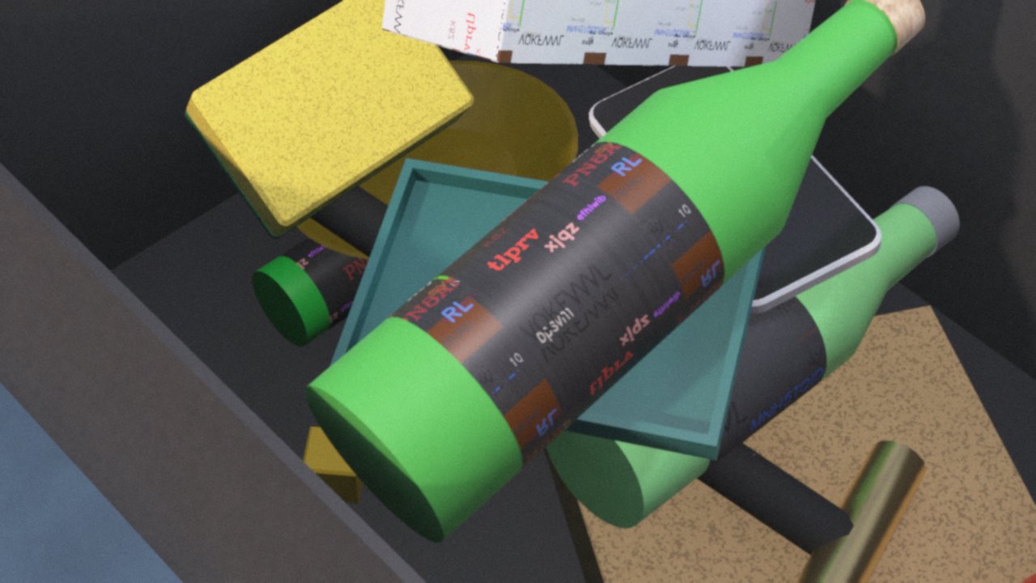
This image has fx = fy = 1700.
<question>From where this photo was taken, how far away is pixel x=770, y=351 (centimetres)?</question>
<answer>Estimated at 72.5 cm.</answer>
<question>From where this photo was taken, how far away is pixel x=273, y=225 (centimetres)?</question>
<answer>Estimated at 74.3 cm.</answer>
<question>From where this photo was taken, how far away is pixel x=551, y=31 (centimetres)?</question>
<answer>Estimated at 68.7 cm.</answer>
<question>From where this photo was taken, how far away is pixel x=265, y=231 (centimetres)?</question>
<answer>Estimated at 94.1 cm.</answer>
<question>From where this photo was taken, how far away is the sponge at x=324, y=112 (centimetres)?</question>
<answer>Estimated at 74.8 cm.</answer>
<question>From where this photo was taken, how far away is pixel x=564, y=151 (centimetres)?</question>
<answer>Estimated at 86.9 cm.</answer>
